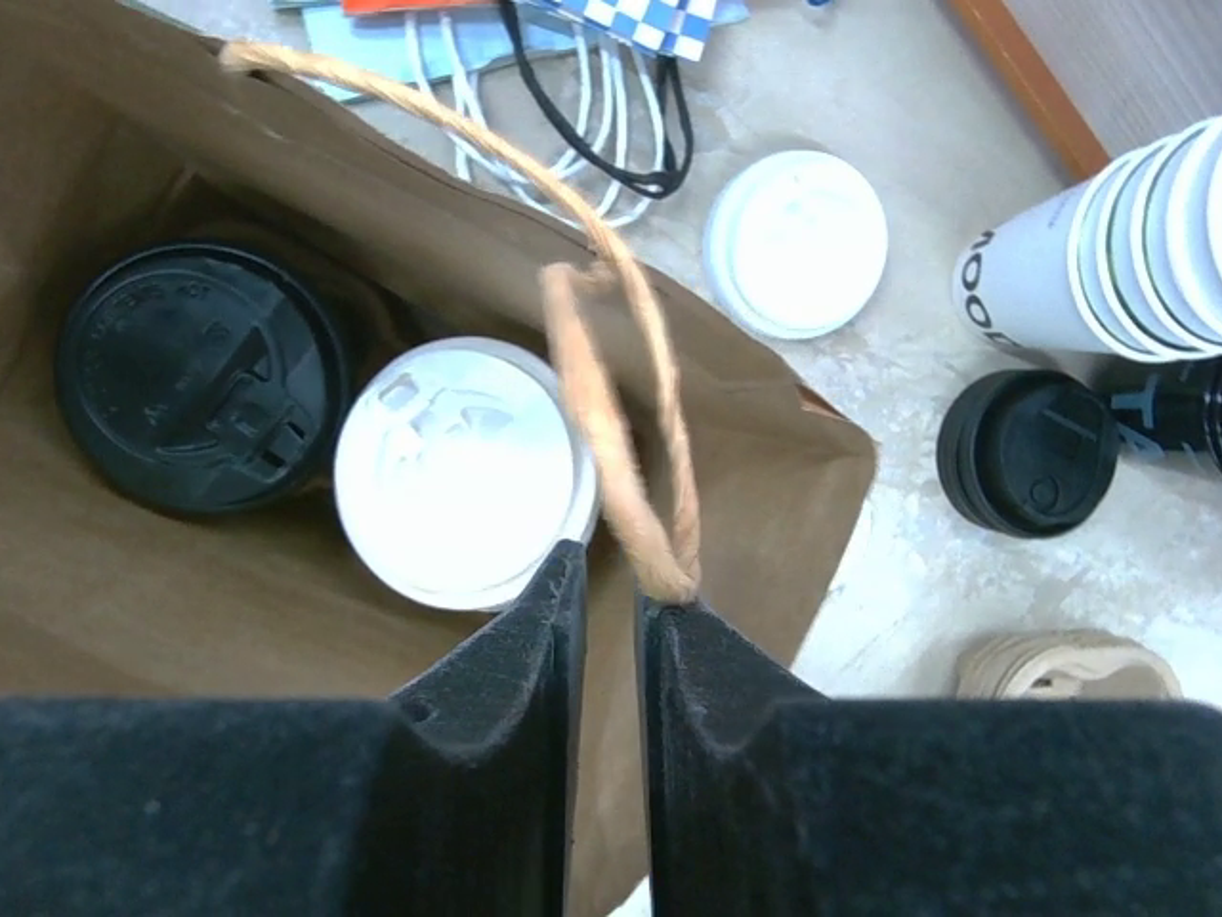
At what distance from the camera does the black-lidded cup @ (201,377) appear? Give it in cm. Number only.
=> 26.5
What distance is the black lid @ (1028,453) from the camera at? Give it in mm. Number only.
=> 415
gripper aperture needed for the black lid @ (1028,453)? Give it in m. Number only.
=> 0.090
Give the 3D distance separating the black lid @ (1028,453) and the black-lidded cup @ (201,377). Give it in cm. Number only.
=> 37.2
